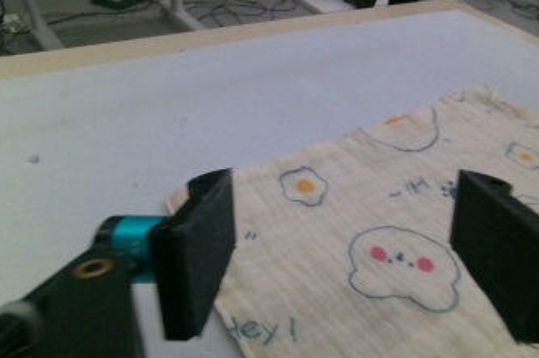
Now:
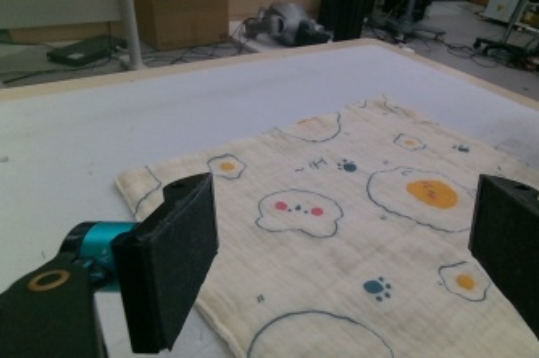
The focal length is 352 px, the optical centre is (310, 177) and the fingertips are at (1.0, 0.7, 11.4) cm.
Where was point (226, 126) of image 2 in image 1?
[298, 123]
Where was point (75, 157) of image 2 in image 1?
[116, 159]
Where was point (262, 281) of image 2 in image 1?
out of view
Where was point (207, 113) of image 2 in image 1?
[273, 102]
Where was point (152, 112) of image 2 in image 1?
[207, 95]
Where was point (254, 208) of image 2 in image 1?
[344, 256]
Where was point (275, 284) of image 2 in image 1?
out of view
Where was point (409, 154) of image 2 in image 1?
[528, 175]
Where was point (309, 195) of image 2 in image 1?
[412, 238]
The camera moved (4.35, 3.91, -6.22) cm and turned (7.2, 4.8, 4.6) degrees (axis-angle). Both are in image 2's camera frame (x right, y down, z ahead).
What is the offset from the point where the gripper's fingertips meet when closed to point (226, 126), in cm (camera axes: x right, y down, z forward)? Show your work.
Same point in image 1: (298, 123)
Lens distortion: small
With the camera's turn undone = (298, 123) rotated by (-7.2, -4.8, -4.6) degrees = (266, 170)
Disparity in y = 170 - 126 = 44 px
Pixels from centre = 170 - 177 = -7 px
Depth = (focal length * move down - pixels from centre * move ahead) / disparity = (352 * 3.91 - (-7) * (-6.22)) / 44 = (1376.32 - 43.54) / 44 = 1332.78 / 44 = 30.3 cm
Right of the camera = (x - centre x) * depth / focal length = (226 - 310) * 30.3 / 352 = -7.2 cm
Down from the camera = (y - centre y) * depth / focal length = (126 - 177) * 30.3 / 352 = -4.4 cm
Offset = (right, down, depth) - fingertips = (-7.2, -4.4, 30.3) - (1.0, 0.7, 11.4) = (-8.2, -5.1, 18.9) cm
Between the fingers? no
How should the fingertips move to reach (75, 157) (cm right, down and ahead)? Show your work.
Same point in image 1: (116, 159)
Lens distortion: small
With the camera's turn undone = (116, 159) rotated by (-7.2, -4.8, -4.6) degrees = (76, 221)
Disparity in y = 221 - 157 = 64 px
Pixels from centre = 221 - 177 = 44 px
Depth = (focal length * move down - pixels from centre * move ahead) / disparity = (352 * 3.91 - 44 * (-6.22)) / 64 = (1376.32 - (-273.68)) / 64 = 1650 / 64 = 25.8 cm
Right of the camera: about -17.5 cm
Down from the camera: about -1.5 cm
Offset = (right, down, depth) - fingertips = (-17.5, -1.5, 25.8) - (1.0, 0.7, 11.4) = (-18.5, -2.2, 14.4) cm
Between the fingers? no
